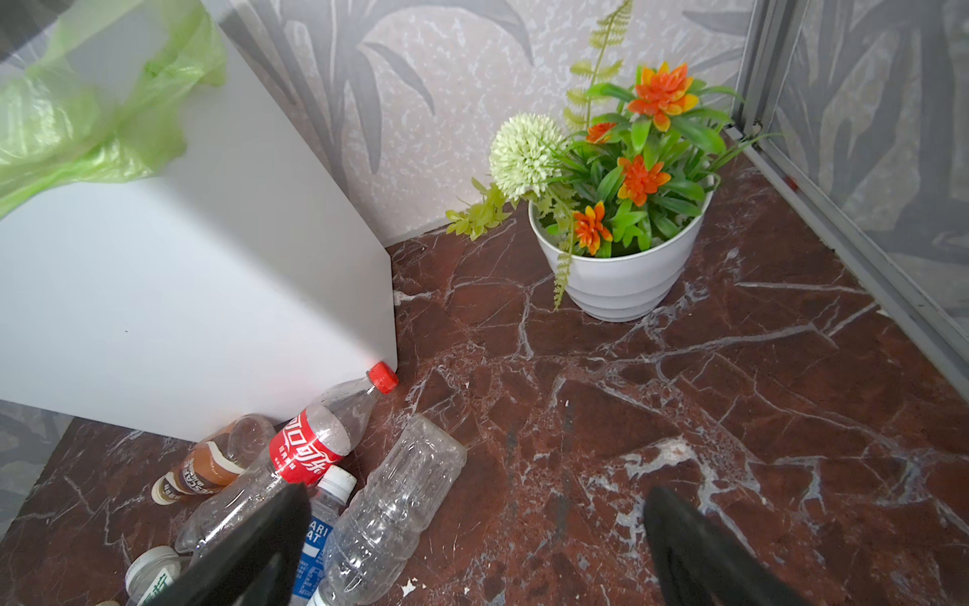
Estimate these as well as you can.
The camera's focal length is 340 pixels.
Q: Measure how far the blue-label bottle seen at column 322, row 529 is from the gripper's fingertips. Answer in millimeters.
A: 260 mm
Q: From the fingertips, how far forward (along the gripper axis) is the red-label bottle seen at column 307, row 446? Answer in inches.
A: 6.7 in
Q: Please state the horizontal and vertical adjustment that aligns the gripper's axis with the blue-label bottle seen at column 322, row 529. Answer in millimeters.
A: left by 123 mm, down by 198 mm
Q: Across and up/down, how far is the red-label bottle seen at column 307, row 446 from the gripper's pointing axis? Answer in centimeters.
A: left by 15.1 cm, down by 16.6 cm
